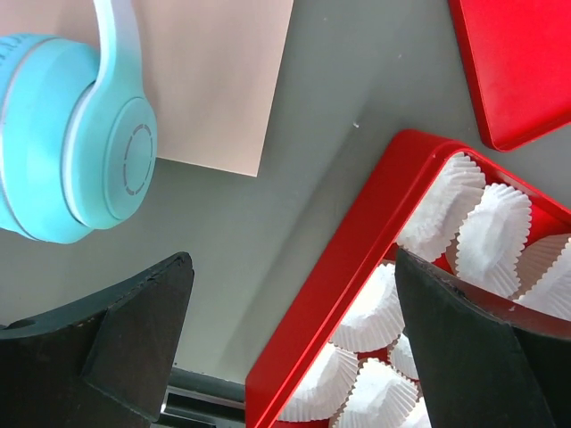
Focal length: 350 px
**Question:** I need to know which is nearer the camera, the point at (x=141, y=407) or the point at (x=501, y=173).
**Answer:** the point at (x=141, y=407)

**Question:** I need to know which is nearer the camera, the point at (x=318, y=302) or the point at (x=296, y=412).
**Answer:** the point at (x=318, y=302)

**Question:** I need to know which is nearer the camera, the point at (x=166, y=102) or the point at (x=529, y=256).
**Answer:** the point at (x=166, y=102)

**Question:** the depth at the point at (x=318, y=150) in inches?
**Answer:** approximately 9.2 inches

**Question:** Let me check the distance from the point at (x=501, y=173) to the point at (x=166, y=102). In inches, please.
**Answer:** approximately 7.6 inches

